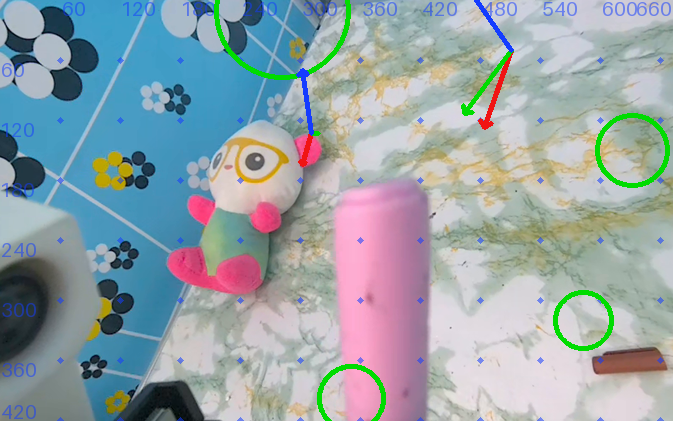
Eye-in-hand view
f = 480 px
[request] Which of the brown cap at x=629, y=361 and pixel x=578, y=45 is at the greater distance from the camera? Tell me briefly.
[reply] Pixel x=578, y=45.
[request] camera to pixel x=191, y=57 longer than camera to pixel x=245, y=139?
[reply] Yep.
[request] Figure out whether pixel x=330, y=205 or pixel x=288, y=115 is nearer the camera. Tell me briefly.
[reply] Looks like pixel x=330, y=205.
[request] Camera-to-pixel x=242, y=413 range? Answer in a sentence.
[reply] I'd estimate 48.8 cm.
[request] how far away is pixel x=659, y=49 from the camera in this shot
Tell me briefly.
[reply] Depth: 36.1 cm.
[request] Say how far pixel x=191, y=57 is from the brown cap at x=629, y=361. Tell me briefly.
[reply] ~61.1 cm
